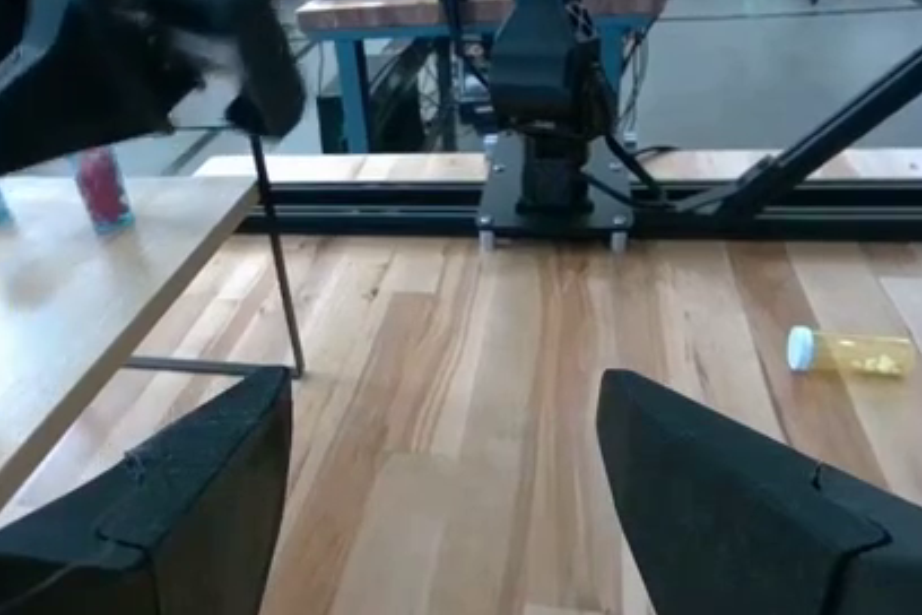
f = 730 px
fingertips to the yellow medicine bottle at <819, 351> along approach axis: 30.5 cm
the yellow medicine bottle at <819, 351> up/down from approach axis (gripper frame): 13.8 cm down
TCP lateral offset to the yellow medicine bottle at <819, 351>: 24.8 cm to the right
